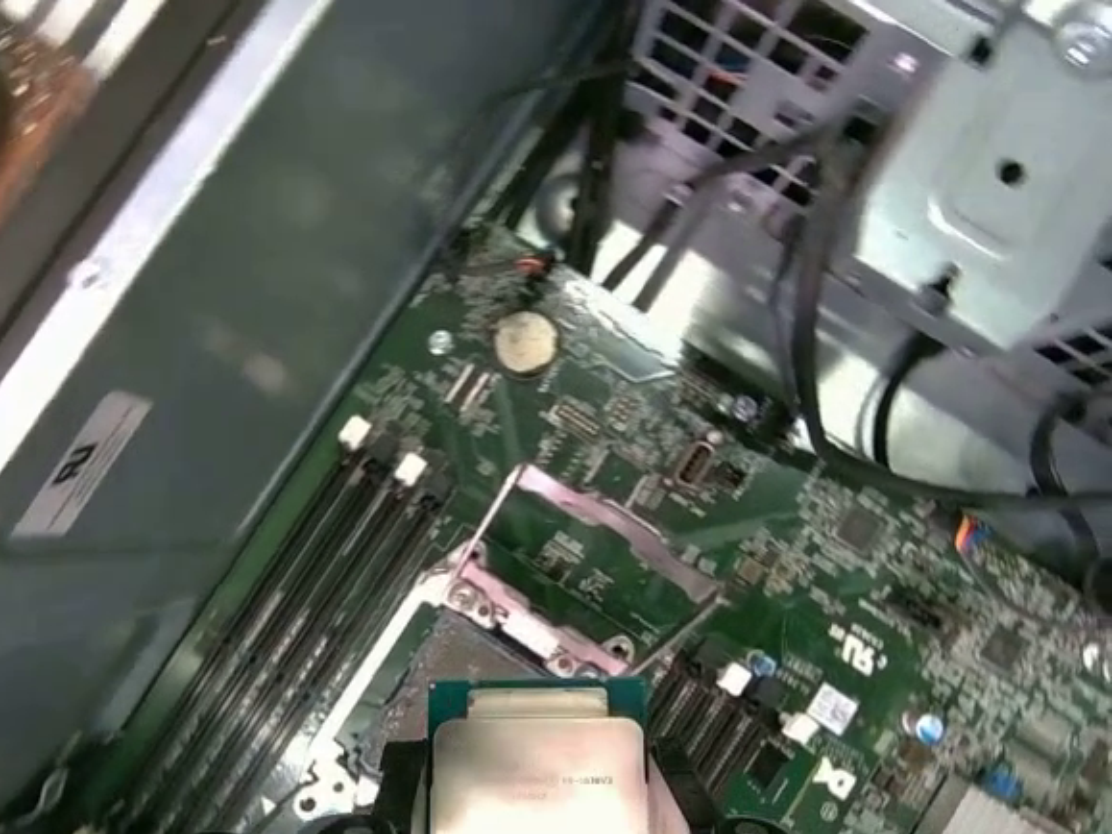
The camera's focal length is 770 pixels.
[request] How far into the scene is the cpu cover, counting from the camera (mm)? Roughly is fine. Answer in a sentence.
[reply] It's about 244 millimeters away.
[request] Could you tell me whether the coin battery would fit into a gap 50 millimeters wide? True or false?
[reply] True.
